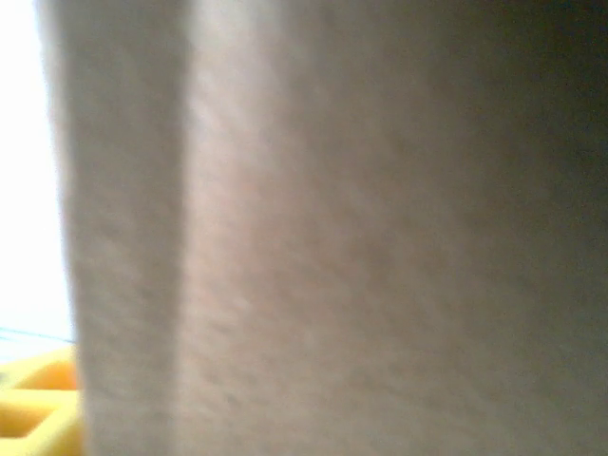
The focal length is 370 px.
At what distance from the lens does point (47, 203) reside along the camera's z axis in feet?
1.79

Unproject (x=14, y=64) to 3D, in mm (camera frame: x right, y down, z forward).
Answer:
(-356, -201, 456)

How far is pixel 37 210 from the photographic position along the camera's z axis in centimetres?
55.2

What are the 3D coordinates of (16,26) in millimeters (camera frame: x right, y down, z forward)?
(-342, -239, 441)

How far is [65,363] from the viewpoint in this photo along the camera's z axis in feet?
0.23

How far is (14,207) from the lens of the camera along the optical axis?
1.779 feet

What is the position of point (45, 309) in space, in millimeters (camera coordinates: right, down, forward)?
(-446, 143, 637)

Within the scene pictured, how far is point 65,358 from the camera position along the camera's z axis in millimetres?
70

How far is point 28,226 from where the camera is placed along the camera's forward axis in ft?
1.84

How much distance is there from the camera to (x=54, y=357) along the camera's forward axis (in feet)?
0.23

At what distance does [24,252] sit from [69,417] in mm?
664

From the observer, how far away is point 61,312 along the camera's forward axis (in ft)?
2.13

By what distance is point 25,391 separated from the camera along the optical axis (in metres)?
0.06
